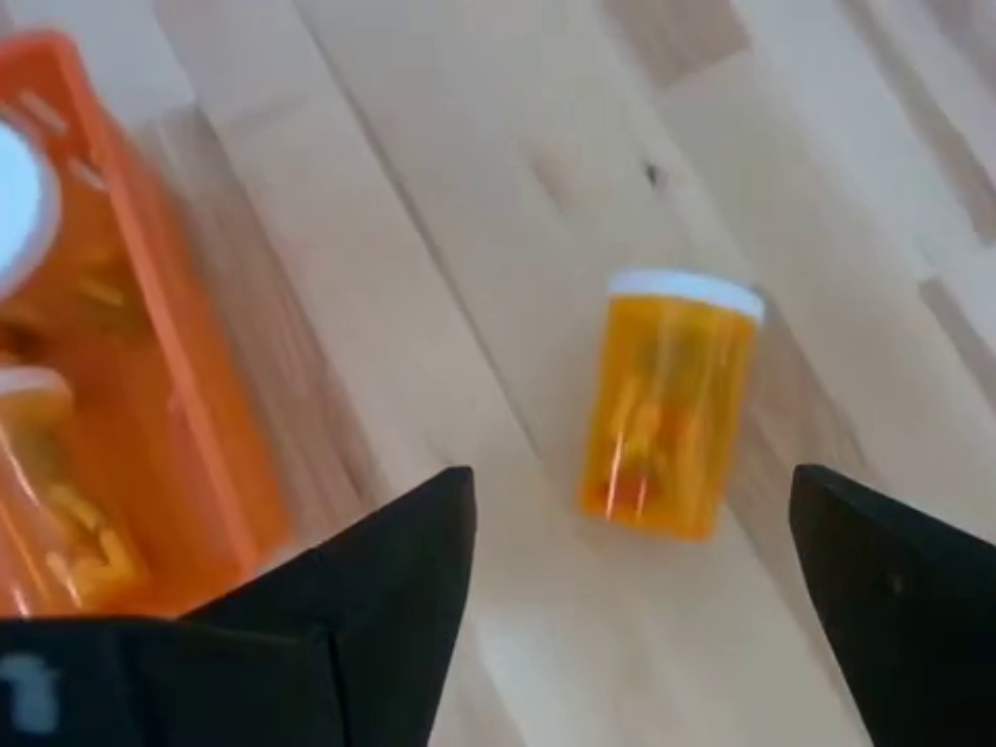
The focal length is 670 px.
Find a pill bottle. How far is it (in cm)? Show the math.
Pixel: (683, 314)
Edges: (640, 527), (691, 273)
Apparent span = sqrt((691 - 640)**2 + (527 - 273)**2) = 259 px
Actual span ~ 7.1 cm
Depth = focal length * actual span / apparent span = 670 * 7.1 / 259 = 18.4 cm
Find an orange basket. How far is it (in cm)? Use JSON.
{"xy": [162, 436], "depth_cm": 20.8}
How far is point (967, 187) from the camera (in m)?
0.23
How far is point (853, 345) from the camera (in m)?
0.22
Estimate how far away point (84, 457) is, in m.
0.19
